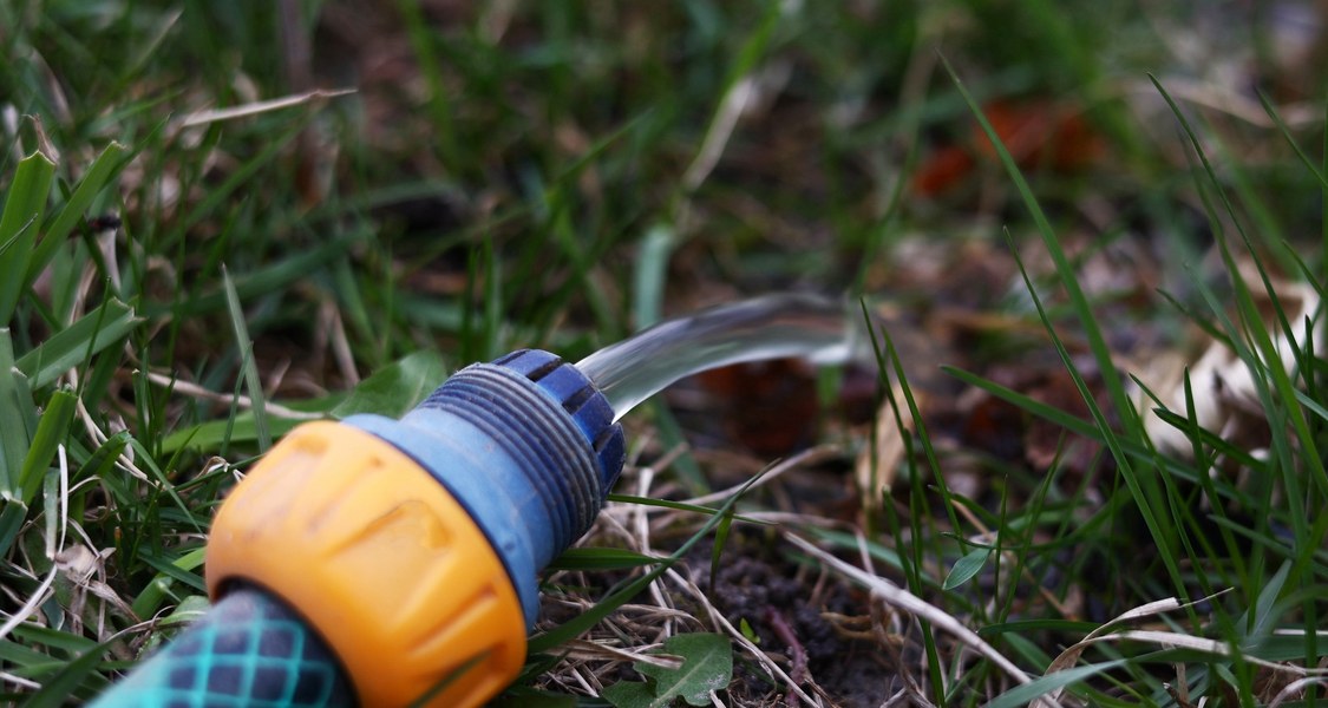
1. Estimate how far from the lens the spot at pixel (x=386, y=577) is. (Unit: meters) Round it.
0.19
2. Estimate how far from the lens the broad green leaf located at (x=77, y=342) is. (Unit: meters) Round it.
0.24
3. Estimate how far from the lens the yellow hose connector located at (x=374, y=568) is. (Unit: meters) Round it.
0.19
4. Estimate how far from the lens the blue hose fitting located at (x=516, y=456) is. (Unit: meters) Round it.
0.20
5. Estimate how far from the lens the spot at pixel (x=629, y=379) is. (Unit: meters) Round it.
0.25
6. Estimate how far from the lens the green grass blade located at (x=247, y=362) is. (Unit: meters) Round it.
0.24
